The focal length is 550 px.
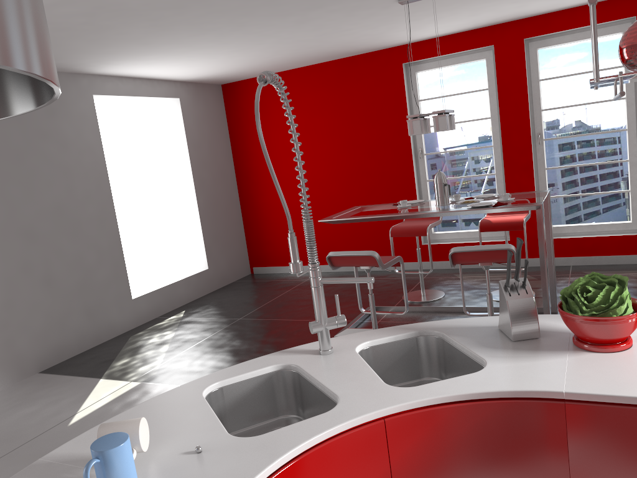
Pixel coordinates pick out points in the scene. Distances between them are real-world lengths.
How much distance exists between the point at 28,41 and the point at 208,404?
4.15 ft

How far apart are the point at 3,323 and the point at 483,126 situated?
200 inches

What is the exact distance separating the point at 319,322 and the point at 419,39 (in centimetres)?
497

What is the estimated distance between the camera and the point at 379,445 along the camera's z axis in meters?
1.42

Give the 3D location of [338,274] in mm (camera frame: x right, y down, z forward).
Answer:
(248, 445, 6989)

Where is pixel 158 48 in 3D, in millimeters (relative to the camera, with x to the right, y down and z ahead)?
(-1372, -1635, 4745)

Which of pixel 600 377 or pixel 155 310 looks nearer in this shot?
pixel 600 377

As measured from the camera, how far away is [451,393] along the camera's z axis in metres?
1.45

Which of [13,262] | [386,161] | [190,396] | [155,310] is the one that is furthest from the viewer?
[386,161]

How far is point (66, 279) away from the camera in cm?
508

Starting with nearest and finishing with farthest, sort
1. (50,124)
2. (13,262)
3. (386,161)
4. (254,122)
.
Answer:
(13,262) < (50,124) < (386,161) < (254,122)

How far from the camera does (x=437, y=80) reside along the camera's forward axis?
6.25 m

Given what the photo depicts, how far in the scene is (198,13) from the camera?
3828 mm

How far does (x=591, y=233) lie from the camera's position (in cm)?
587

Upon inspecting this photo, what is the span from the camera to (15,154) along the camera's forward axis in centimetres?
470

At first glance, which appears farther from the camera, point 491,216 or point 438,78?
point 438,78

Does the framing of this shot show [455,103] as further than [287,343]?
Yes

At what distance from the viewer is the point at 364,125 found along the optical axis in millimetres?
6593

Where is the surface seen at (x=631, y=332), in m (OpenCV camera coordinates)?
(0.88, 0.26, 1.55)

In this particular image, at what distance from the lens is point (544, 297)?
3889 mm

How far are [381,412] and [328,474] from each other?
199mm

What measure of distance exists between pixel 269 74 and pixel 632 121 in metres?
5.12

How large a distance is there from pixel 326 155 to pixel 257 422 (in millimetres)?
5354
